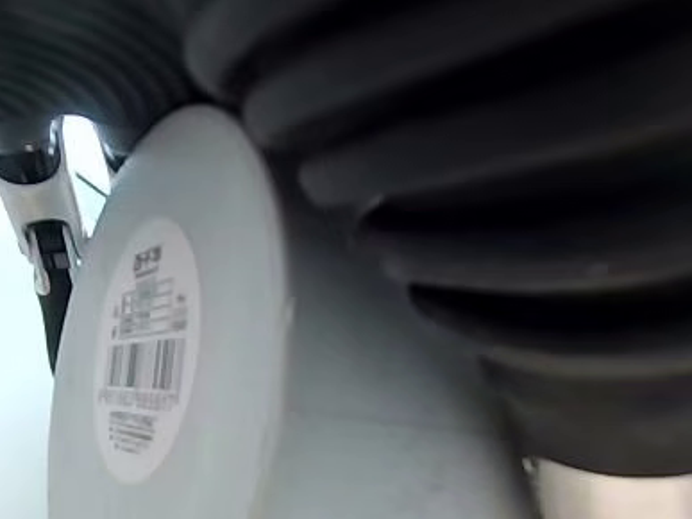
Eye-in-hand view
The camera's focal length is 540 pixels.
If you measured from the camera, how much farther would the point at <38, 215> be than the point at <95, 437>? Around 4.3 centimetres, I think.
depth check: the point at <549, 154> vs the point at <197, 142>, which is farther I think the point at <197, 142>.
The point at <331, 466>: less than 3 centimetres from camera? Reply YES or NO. NO.
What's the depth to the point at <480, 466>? About 7.9 centimetres.
